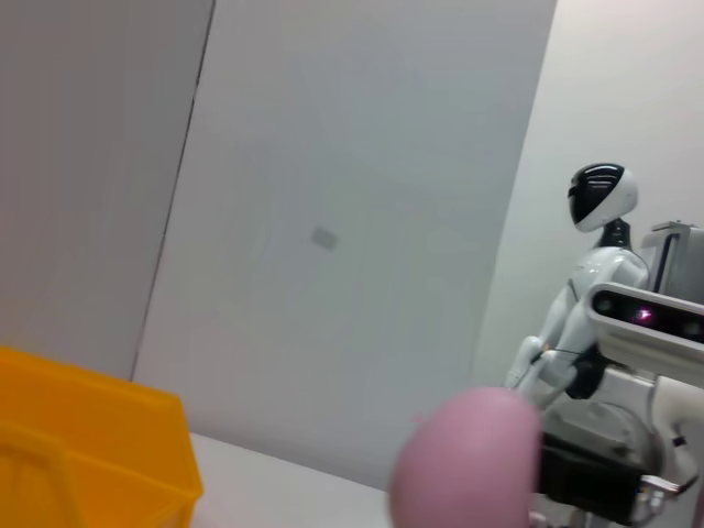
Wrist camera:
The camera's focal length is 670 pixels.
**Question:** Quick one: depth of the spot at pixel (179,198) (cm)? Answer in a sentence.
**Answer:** Along the camera's viewing axis, the spot at pixel (179,198) is 82.9 cm out.

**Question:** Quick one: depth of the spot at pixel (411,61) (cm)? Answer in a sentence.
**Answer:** Along the camera's viewing axis, the spot at pixel (411,61) is 80.1 cm out.

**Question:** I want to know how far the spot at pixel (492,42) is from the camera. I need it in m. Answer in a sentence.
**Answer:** From the lens, the spot at pixel (492,42) is about 0.793 m away.

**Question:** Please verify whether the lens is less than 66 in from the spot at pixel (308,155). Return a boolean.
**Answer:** true

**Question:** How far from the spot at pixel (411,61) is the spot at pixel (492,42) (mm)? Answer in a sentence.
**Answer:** The straight-line distance between the spot at pixel (492,42) and the spot at pixel (411,61) is 95 mm.

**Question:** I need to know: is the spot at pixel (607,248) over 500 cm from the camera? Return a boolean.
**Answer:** false

